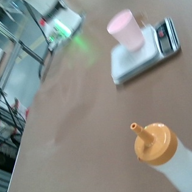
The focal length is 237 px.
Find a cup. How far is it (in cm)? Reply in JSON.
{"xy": [127, 29], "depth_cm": 59.8}
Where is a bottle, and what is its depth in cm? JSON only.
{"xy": [176, 163], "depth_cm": 30.2}
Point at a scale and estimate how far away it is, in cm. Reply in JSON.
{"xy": [142, 56], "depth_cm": 62.0}
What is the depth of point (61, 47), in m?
1.162
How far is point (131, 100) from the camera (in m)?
0.616
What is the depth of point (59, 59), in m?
1.103
